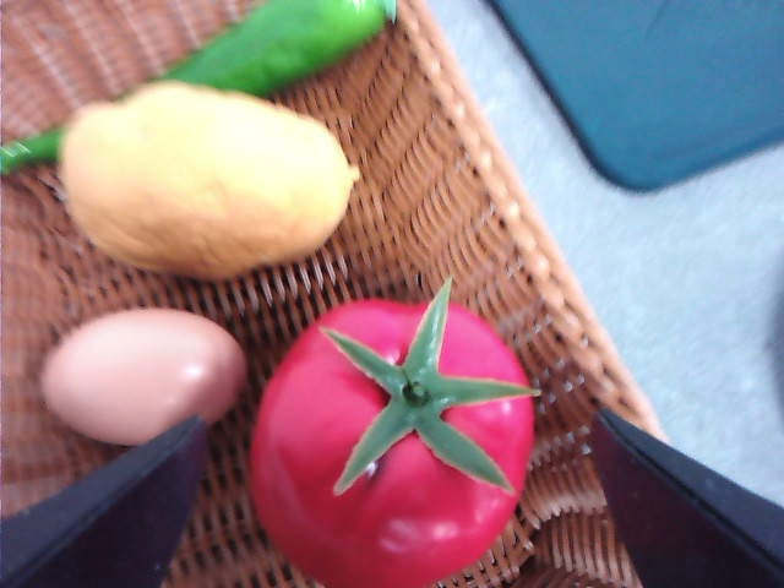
> If you pan a magnifier downward starting at the photo's top edge, which of the egg at (140,374) or the lemon at (201,184) does it pass over first? Answer in JSON.
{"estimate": "the lemon"}
> If the picture were mirrored top-to-bottom, would the egg at (140,374) then sit nearer the top edge than the lemon at (201,184)? Answer in JSON.
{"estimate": "yes"}
> Would the lemon at (201,184) have to move rightward in the picture to reach its centre? Answer in JSON.
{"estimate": "yes"}
